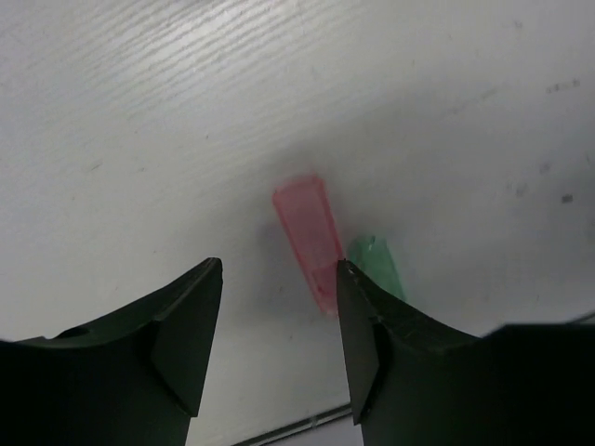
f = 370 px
Q1. Is the gap between the fingertips and the pink cap at (300, 202) smaller than 0.03 meters? True or false?
A1. False

